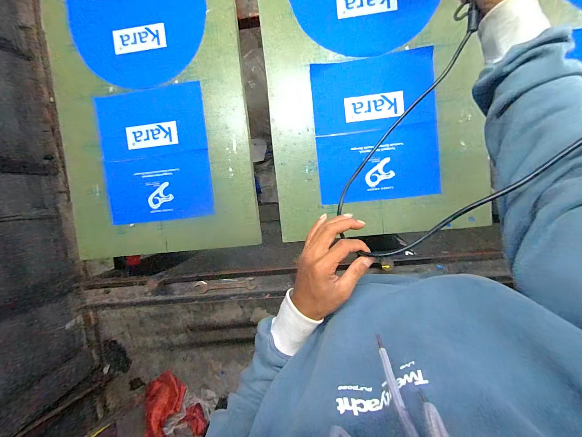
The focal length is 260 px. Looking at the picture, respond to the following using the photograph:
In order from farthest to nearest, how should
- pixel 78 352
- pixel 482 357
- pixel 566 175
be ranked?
pixel 78 352
pixel 566 175
pixel 482 357

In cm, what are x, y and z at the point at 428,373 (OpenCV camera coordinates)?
(11.6, 13.0, 21.9)

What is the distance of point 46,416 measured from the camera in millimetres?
1227

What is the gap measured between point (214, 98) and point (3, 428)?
1557 millimetres

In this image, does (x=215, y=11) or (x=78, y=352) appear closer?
(x=215, y=11)

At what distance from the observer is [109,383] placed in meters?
1.488

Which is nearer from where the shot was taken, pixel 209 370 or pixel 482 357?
pixel 482 357

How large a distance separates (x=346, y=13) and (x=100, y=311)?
1.726m

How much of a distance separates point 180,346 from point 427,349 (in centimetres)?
153.6

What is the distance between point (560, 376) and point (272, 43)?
0.649 m

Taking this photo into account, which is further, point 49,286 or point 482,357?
point 49,286

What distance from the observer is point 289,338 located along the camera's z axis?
0.350 metres

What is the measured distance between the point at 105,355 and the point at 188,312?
1.756 feet

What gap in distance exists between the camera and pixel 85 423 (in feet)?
4.549

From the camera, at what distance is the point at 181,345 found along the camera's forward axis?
1.450 meters

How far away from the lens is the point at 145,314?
144.0cm

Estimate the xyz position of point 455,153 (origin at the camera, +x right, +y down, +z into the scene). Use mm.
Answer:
(345, -137, 545)

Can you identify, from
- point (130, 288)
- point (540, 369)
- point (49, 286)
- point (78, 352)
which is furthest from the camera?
point (78, 352)

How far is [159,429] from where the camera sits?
53.87 inches

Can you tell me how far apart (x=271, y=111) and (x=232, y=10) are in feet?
0.743

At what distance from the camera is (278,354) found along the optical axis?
351 mm

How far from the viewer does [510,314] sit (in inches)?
9.61

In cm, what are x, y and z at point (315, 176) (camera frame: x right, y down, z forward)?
(5.4, -9.3, 57.5)
